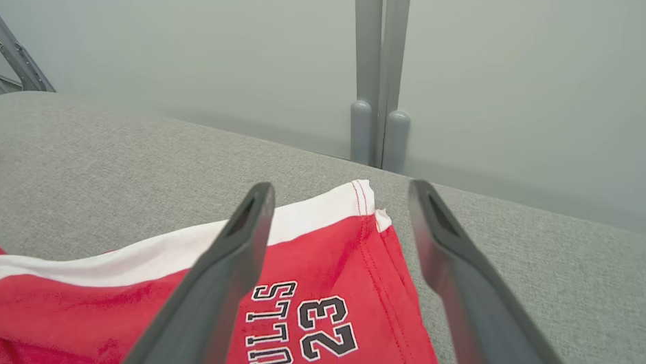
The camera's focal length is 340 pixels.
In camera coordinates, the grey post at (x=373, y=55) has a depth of 51.7cm.
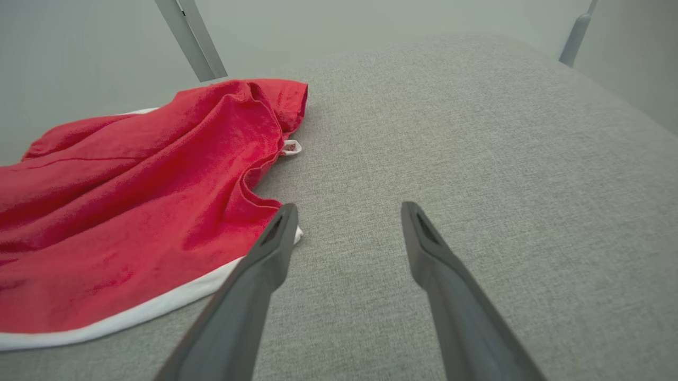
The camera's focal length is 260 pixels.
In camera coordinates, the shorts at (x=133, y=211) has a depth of 17.2cm.
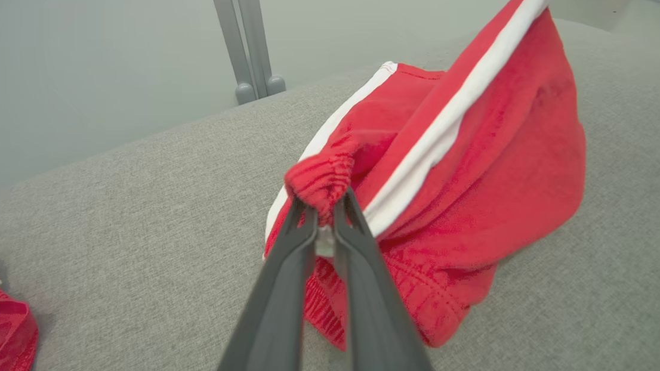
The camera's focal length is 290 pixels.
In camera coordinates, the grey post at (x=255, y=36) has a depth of 55.5cm.
